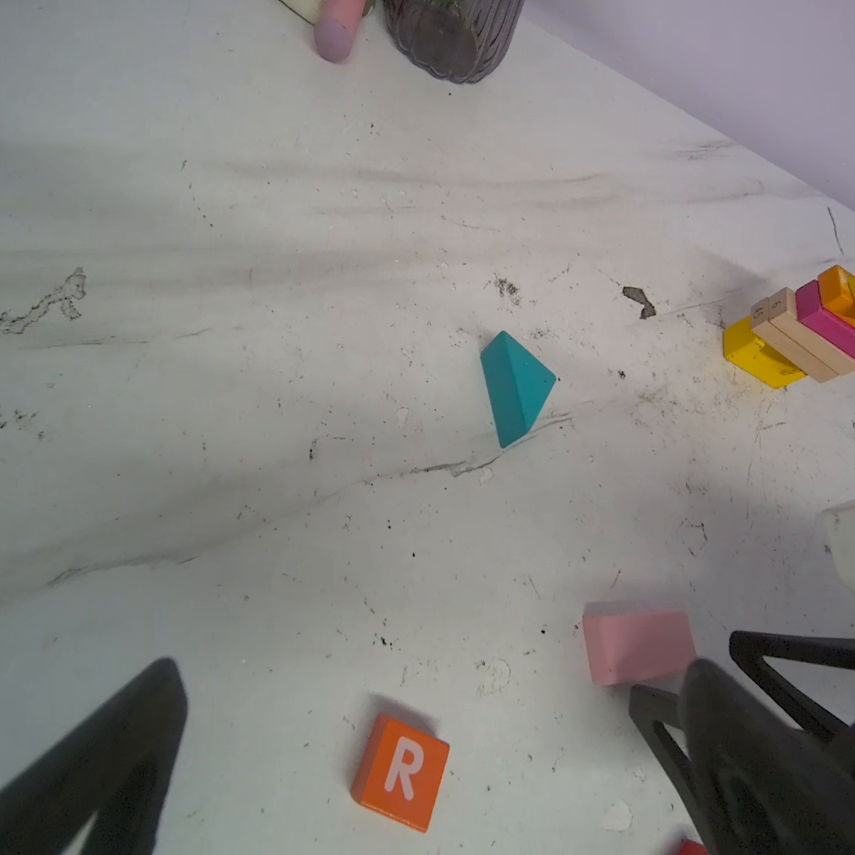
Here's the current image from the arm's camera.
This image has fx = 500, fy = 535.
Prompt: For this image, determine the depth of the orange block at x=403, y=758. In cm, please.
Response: About 19.8 cm.

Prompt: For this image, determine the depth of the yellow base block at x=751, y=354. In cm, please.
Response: About 39.0 cm.

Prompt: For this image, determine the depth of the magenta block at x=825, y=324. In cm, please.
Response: About 34.9 cm.

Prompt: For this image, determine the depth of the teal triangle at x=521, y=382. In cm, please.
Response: About 27.3 cm.

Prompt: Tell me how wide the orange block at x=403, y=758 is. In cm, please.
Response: About 3.2 cm.

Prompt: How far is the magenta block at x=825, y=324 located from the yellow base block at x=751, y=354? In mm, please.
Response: About 51 mm.

